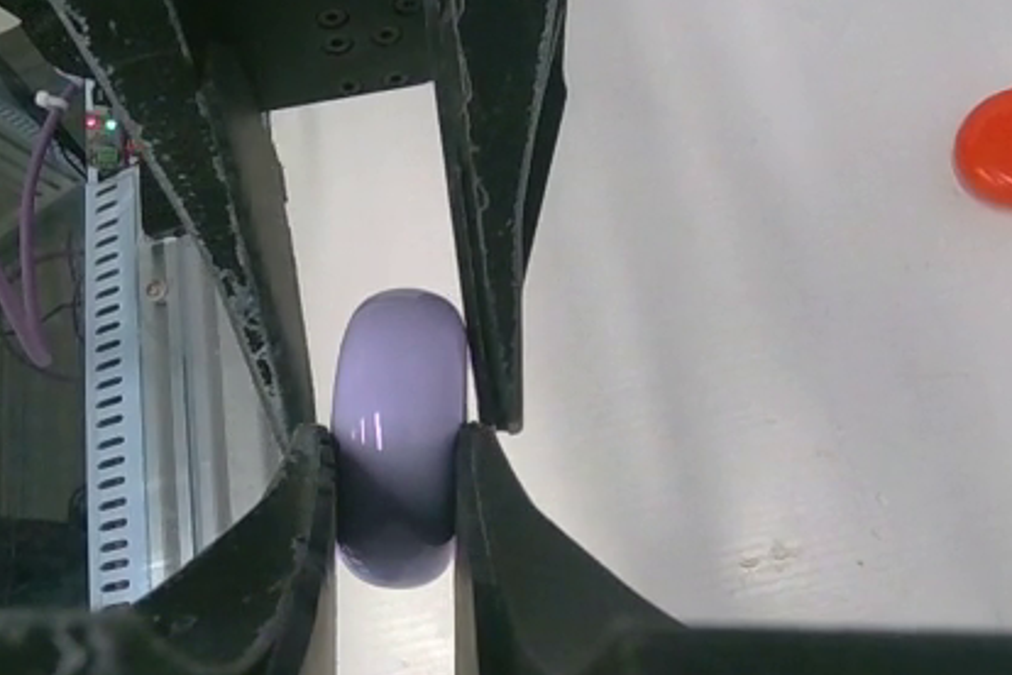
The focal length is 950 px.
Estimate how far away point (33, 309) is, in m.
0.53
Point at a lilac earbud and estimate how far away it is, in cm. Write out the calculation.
Position in the image: (399, 399)
Edges: (399, 292), (399, 585)
Apparent span = 585 - 292 = 293 px
Actual span ≈ 4.6 cm
Depth = focal length · actual span / apparent span = 950 · 4.6 / 293 = 14.9 cm
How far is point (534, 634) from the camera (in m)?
0.07
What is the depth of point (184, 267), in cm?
53.0
